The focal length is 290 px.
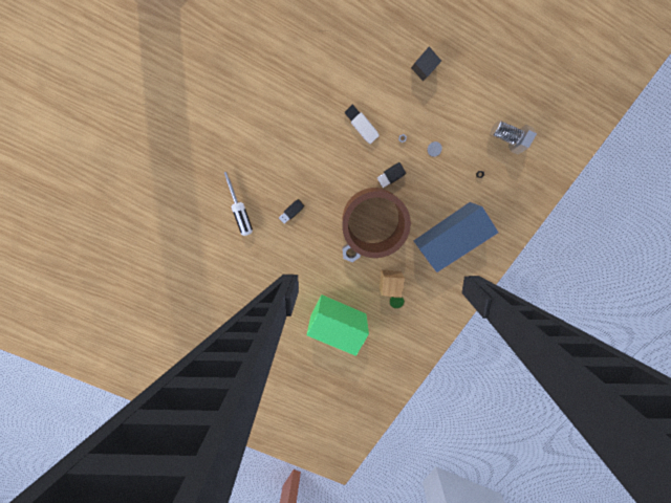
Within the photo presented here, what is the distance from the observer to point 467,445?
64.54 inches

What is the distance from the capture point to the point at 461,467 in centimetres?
169.2

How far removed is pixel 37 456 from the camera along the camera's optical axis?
1774 mm

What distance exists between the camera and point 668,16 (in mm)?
351

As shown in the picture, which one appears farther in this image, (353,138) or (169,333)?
(169,333)

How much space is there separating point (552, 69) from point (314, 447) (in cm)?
73.2

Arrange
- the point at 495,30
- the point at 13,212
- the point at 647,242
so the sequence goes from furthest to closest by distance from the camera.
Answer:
the point at 647,242 → the point at 13,212 → the point at 495,30

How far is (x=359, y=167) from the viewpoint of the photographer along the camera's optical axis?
0.42m

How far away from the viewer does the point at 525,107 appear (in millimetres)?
386

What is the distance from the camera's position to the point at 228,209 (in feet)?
1.45

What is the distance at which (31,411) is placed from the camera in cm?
166.3

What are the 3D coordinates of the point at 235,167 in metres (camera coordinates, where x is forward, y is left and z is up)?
(0.421, 0.144, 0.122)

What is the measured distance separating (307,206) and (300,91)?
6.05 inches

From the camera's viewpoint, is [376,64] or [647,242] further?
[647,242]

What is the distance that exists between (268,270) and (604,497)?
100.25 inches

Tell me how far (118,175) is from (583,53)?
647 millimetres

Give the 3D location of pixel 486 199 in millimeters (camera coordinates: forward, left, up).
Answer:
(424, -220, 75)
